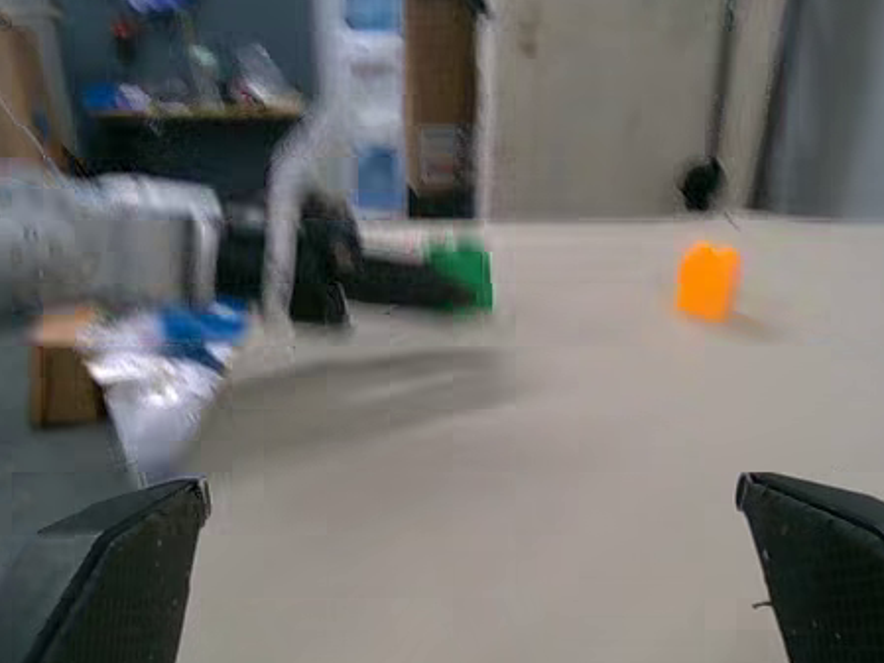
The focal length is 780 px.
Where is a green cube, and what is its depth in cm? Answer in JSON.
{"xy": [461, 280], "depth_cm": 43.7}
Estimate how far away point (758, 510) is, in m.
0.101
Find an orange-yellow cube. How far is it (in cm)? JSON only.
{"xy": [705, 280], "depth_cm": 52.7}
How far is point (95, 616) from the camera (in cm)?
6.9
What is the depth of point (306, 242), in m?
0.399
